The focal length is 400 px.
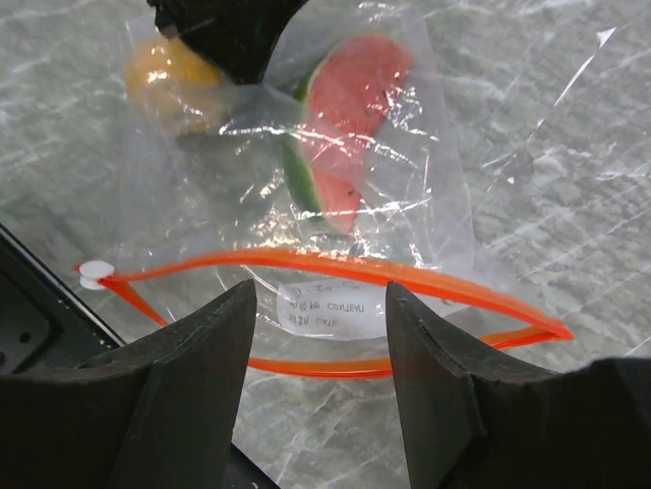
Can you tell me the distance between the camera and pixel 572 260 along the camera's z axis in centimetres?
27.8

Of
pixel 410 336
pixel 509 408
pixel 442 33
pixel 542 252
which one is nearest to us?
pixel 509 408

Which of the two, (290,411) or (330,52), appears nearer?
(290,411)

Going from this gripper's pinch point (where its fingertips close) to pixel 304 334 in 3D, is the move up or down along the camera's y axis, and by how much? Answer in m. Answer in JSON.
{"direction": "down", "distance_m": 0.039}

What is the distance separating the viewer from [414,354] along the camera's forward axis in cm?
9.6

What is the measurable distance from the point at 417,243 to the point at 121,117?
228mm

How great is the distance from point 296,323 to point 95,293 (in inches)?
5.13

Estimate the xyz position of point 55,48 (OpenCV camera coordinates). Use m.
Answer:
(-0.207, -0.144, 0.294)

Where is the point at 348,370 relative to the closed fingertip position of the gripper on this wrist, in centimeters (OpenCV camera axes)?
(1.4, 5.8, 8.9)

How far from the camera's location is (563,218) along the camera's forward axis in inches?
11.23

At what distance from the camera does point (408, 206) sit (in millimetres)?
280

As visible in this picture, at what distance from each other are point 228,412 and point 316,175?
0.628ft

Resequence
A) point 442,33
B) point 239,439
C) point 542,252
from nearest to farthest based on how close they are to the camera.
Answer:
point 239,439, point 542,252, point 442,33

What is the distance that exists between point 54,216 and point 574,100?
38.9cm

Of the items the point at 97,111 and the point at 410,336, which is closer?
the point at 410,336

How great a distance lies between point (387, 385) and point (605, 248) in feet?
0.605

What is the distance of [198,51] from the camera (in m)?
0.236

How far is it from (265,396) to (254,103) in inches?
7.78

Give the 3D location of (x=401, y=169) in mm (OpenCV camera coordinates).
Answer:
(49, -52, 287)

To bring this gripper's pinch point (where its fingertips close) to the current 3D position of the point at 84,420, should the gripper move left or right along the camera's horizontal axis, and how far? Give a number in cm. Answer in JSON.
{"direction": "left", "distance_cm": 2.7}

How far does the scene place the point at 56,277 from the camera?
0.834 feet

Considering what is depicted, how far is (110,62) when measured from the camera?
0.294 m

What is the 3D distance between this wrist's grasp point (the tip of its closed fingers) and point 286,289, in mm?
111

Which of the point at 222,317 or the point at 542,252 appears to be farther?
the point at 542,252

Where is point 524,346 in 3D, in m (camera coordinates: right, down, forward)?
(0.125, 0.068, 0.261)

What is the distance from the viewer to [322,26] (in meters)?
0.312

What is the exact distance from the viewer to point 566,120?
0.305 metres
